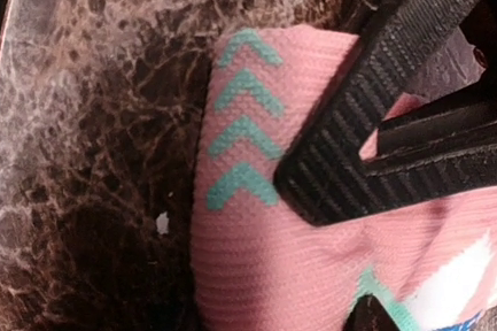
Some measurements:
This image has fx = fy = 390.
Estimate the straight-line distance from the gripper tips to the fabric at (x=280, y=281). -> 1.3cm.
